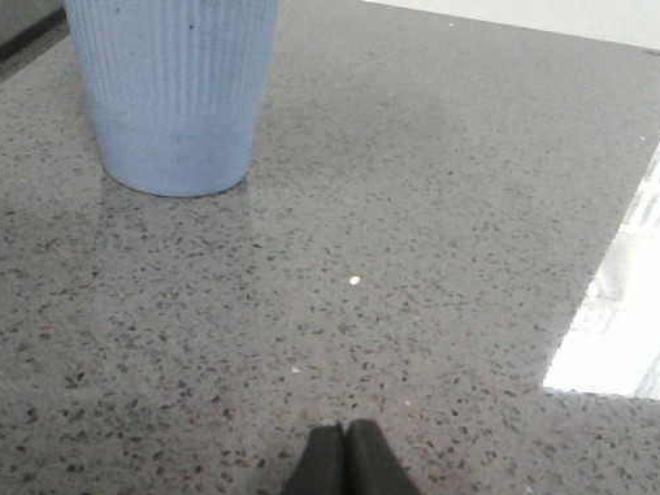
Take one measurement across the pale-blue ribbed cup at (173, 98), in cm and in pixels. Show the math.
Real span ≈ 5.9 cm
Endpoints: (88, 98), (263, 98)
Span in pixels = 263 - 88 = 175 px
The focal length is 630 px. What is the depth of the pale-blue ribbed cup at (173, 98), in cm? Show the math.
Distance from the camera = focal length × real span / span in pixels = 630 × 5.9 / 175 = 21.2 cm
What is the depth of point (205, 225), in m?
0.223
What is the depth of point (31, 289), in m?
0.183
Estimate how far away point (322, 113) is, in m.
0.323
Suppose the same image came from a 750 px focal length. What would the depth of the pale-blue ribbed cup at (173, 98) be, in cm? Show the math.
Distance from the camera = focal length × real span / span in pixels = 750 × 5.9 / 175 = 25.3 cm
